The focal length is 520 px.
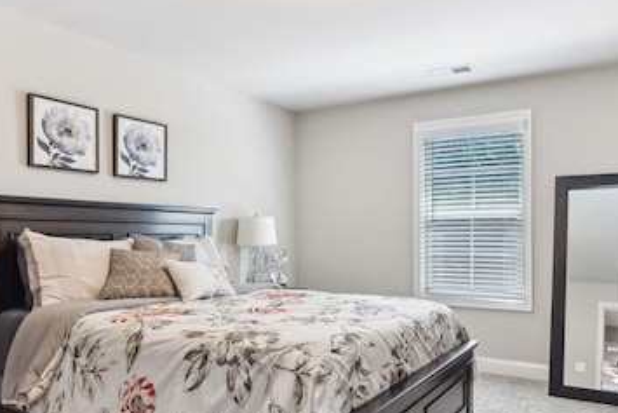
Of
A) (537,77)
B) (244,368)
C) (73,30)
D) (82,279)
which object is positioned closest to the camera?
(244,368)

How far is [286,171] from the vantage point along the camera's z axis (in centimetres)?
524

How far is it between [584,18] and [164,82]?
9.52ft

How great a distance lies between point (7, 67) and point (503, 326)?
3.92 m

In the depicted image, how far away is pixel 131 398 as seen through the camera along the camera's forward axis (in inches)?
80.3

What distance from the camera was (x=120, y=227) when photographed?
3507mm

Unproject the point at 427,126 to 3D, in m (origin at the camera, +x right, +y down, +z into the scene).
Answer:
(1.07, -0.71, 4.59)

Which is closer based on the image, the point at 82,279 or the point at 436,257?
the point at 82,279

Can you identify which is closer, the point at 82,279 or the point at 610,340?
the point at 82,279

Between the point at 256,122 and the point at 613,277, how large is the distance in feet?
10.8

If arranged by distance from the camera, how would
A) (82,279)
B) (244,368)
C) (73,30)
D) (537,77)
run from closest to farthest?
1. (244,368)
2. (82,279)
3. (73,30)
4. (537,77)

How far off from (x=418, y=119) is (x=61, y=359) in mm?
3431

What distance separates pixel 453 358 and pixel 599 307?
1765 mm

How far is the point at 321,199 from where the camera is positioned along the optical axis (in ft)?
17.0

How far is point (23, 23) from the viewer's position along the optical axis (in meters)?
3.24

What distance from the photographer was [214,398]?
1793mm

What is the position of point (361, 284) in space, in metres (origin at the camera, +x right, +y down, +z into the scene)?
(0.52, 0.76, 4.91)

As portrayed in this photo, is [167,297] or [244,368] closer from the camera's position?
[244,368]

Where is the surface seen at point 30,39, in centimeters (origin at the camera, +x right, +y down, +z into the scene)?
(-163, -98, 326)

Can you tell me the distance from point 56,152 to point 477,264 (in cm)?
327

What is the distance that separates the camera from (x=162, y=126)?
13.0 feet

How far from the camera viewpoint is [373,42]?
3.50m

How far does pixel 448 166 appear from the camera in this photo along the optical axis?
4520mm
